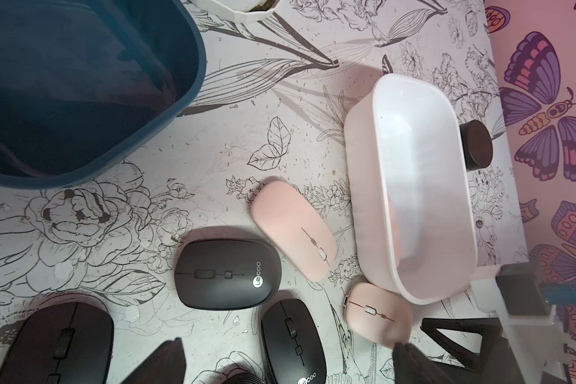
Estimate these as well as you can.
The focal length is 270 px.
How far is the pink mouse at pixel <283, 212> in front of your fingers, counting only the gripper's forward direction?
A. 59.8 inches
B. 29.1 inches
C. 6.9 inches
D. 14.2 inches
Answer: C
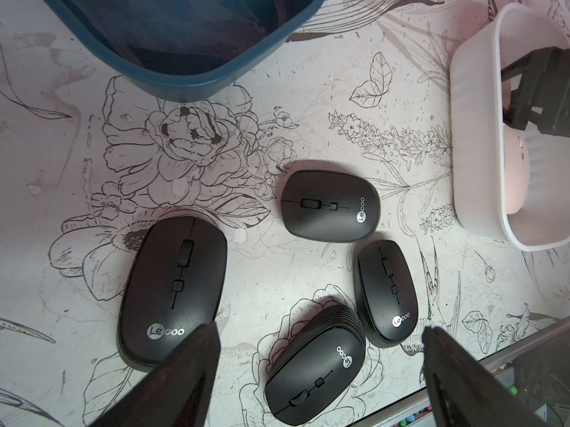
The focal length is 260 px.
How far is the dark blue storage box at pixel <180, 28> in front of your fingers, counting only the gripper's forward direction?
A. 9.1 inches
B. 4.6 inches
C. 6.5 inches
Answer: C
